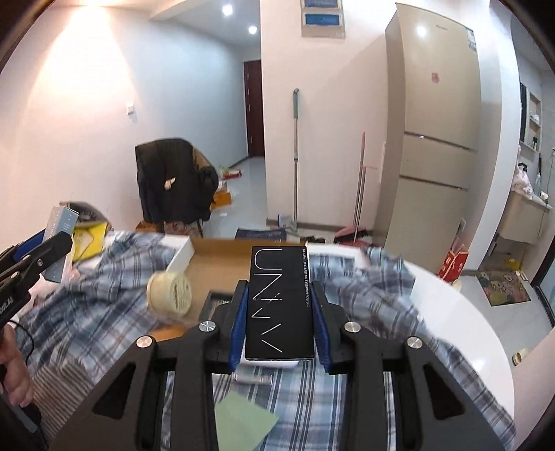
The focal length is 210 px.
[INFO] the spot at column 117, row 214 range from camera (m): 1.562
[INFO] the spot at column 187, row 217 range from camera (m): 1.502
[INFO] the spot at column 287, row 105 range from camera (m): 1.398
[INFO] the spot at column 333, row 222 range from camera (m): 1.782
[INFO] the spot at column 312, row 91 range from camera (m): 1.292
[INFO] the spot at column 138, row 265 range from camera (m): 0.373
